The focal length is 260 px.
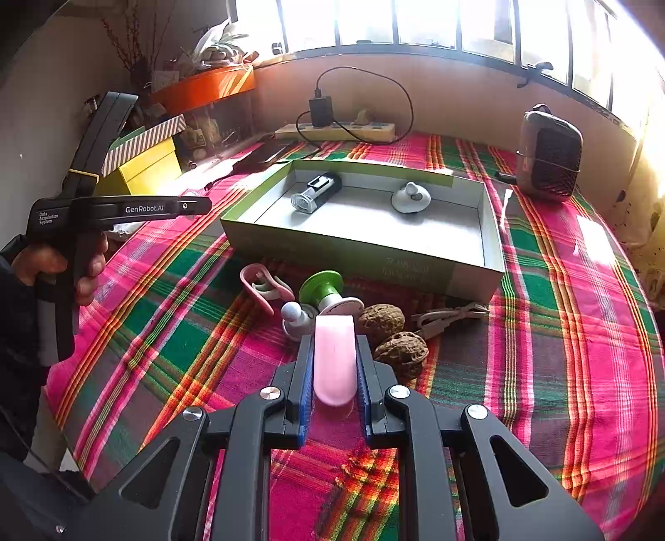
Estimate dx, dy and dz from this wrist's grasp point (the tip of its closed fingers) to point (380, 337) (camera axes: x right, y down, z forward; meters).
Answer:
(0.028, -0.003, 0.015)

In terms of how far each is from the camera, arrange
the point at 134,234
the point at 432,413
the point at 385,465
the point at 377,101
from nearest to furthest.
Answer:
1. the point at 432,413
2. the point at 385,465
3. the point at 134,234
4. the point at 377,101

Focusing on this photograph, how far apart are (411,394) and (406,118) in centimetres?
60.5

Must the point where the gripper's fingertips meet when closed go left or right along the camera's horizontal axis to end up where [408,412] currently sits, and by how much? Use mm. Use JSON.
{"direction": "right", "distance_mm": 22}

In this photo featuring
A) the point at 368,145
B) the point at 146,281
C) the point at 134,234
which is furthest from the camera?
the point at 368,145

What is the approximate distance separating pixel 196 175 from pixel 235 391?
463mm

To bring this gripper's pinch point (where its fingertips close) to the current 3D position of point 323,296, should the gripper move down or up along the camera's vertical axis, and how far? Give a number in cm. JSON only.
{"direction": "up", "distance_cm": 2.5}

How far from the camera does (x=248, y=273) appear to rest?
199 mm

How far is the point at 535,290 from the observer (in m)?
0.172

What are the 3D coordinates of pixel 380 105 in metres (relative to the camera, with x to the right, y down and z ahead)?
(0.118, -0.405, 0.491)

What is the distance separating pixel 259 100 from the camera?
1.850 feet

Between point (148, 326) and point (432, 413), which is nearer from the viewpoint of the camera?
point (432, 413)

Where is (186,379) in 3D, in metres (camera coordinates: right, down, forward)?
(-0.103, 0.072, 0.153)

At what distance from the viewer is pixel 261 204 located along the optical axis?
0.901ft

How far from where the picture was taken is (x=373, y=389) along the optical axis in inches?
3.02

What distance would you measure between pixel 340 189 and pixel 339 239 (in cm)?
14.6

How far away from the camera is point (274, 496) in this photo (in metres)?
0.100

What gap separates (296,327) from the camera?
0.159 metres

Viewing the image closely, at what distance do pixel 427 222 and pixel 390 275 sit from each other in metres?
0.096

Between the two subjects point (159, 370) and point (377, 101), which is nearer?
point (159, 370)

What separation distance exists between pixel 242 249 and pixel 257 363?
123 millimetres

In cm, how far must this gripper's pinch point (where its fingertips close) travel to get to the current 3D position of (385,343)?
3.0

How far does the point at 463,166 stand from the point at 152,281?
474mm

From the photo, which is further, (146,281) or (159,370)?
(146,281)

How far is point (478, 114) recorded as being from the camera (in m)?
0.411

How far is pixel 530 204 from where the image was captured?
270mm

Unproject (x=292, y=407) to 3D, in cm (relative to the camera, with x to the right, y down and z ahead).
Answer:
(-1.2, 3.9, 7.1)
